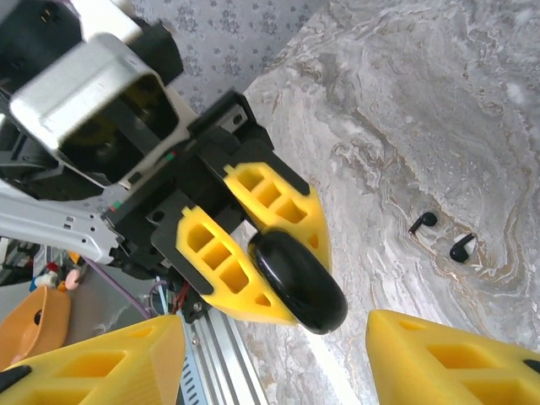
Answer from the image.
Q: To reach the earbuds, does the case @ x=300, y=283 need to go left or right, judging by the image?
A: Right.
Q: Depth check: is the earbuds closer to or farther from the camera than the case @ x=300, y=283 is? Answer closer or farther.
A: Farther.
